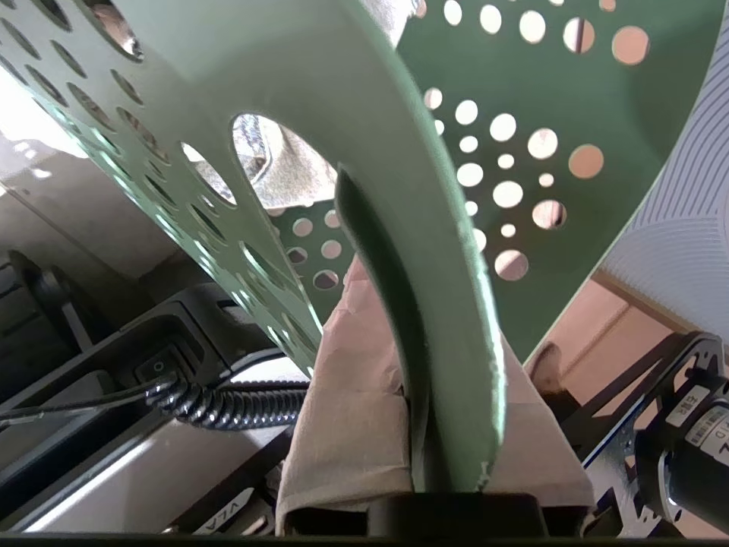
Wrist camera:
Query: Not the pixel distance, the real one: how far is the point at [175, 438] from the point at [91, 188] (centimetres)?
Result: 28.8 cm
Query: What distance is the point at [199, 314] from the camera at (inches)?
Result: 13.2 in
